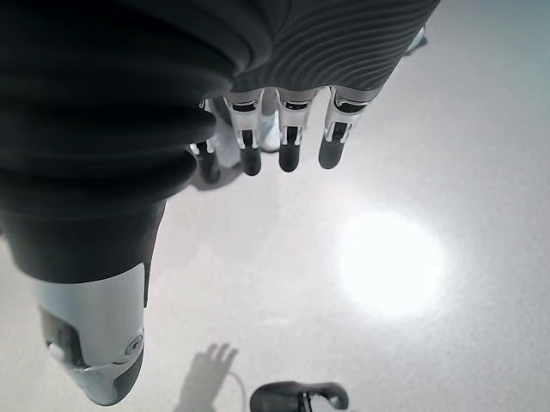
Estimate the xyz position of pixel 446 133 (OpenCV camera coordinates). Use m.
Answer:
(0.453, -0.200, 0.670)

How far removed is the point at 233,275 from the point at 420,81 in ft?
2.46

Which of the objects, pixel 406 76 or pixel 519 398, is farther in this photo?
pixel 406 76

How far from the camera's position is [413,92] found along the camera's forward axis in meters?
0.73

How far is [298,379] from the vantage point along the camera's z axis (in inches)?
21.53

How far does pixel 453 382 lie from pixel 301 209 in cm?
45.6

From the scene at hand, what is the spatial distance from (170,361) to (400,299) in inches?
21.05

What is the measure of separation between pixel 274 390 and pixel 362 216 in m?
0.42

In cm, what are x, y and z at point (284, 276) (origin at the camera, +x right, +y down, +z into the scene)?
(3.4, 15.7, 62.2)

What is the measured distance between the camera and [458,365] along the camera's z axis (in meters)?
0.50

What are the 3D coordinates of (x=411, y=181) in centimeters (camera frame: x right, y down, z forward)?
(34.4, -7.2, 63.9)

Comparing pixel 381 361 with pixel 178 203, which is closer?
pixel 381 361

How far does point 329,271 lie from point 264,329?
0.20 m

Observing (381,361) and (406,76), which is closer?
(381,361)

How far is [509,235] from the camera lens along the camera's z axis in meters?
0.56

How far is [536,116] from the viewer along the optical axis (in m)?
0.65

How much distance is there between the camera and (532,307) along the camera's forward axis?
505 millimetres

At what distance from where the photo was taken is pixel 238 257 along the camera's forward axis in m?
0.66

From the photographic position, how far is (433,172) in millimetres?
637

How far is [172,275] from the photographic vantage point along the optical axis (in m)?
0.68

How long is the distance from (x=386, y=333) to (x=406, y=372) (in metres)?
0.07
